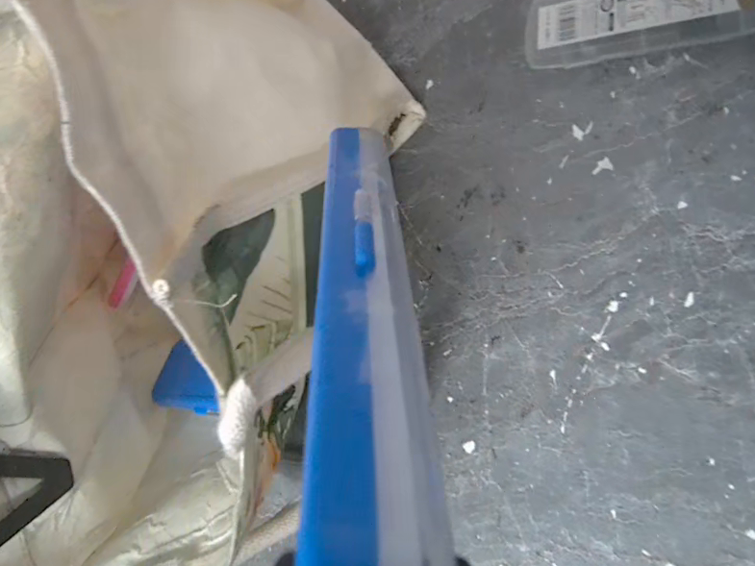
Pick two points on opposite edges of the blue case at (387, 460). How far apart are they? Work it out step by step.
Physical size: about 1.7 cm
Edges: (304, 460), (438, 460)
Apparent size = 438 - 304 = 134 px
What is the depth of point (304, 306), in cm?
34.9
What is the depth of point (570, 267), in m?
0.363
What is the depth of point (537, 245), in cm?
37.8
